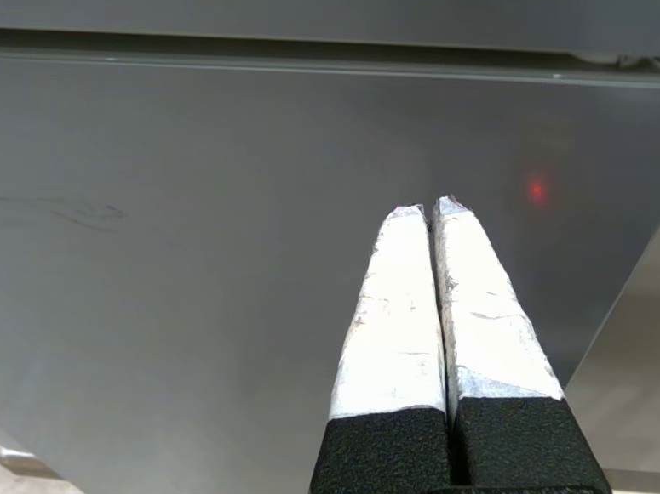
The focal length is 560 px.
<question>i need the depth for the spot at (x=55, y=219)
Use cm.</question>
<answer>36.7 cm</answer>
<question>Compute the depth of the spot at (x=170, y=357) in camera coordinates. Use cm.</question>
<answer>49.9 cm</answer>
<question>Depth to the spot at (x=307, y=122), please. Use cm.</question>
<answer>27.9 cm</answer>
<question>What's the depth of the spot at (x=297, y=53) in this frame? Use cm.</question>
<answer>25.5 cm</answer>
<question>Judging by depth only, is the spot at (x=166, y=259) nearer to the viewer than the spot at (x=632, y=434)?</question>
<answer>yes</answer>
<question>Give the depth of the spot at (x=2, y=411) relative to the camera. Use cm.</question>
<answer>65.7 cm</answer>
